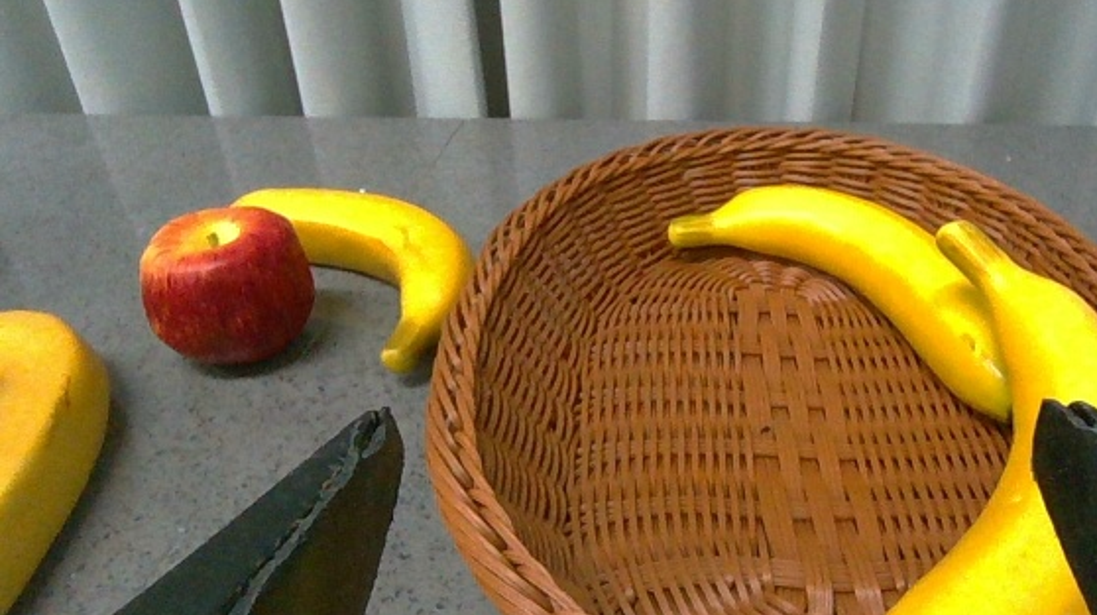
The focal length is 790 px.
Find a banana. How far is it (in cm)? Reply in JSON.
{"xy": [386, 238], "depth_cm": 39.3}
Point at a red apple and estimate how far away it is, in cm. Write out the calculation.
Pixel: (225, 270)
Edge pixels: (227, 209), (227, 362)
Apparent span = 362 - 209 = 153 px
Physical span: about 6.9 cm
Depth = focal length * physical span / apparent span = 790 * 6.9 / 153 = 35.6 cm
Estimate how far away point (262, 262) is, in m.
0.343
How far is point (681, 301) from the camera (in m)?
0.385
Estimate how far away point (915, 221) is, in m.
0.391
